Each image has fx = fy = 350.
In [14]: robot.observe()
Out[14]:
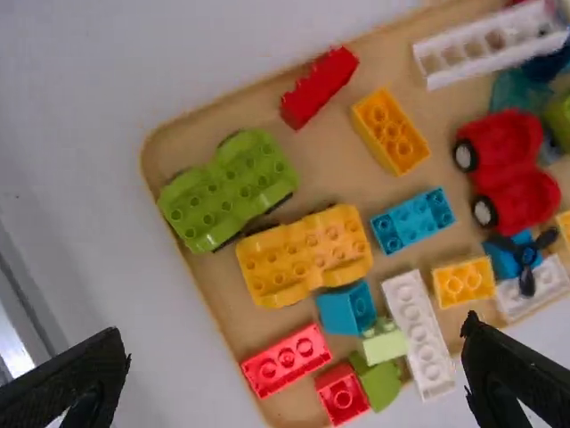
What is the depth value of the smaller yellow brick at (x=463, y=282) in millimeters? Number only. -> 270
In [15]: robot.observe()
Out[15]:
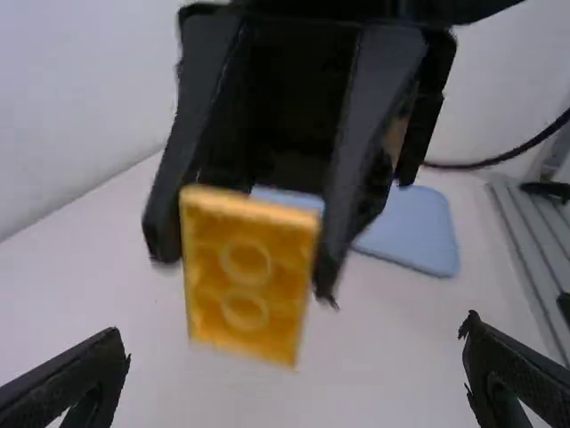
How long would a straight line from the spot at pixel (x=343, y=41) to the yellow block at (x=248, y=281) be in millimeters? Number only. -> 82
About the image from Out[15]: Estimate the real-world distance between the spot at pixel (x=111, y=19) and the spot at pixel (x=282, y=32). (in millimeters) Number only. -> 543
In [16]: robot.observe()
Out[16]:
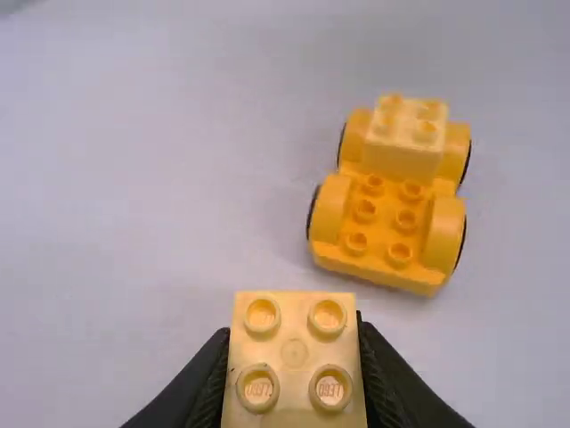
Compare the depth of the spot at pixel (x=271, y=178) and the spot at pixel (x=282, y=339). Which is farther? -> spot at pixel (x=271, y=178)
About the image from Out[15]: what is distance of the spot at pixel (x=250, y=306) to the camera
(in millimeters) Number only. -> 78
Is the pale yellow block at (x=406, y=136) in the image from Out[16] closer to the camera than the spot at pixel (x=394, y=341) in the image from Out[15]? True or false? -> True.
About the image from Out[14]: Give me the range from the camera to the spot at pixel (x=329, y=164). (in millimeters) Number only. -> 284
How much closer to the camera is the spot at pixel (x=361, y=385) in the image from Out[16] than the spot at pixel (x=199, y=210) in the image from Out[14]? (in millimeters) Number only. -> 171
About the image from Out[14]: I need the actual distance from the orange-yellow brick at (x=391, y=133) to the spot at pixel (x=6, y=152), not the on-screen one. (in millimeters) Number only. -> 297
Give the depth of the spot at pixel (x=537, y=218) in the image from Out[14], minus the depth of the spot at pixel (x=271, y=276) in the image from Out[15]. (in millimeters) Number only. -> 200
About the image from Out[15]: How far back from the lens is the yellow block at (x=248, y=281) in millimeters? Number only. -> 76
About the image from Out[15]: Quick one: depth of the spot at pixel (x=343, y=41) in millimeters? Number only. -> 111
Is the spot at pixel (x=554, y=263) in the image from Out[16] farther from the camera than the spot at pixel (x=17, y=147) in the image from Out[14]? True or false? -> False.
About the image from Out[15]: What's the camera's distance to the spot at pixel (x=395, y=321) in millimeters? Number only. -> 421
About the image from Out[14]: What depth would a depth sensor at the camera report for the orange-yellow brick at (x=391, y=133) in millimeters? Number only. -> 271
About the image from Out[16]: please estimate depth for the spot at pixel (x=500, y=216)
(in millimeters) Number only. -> 166
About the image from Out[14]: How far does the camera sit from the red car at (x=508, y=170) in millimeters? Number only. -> 272
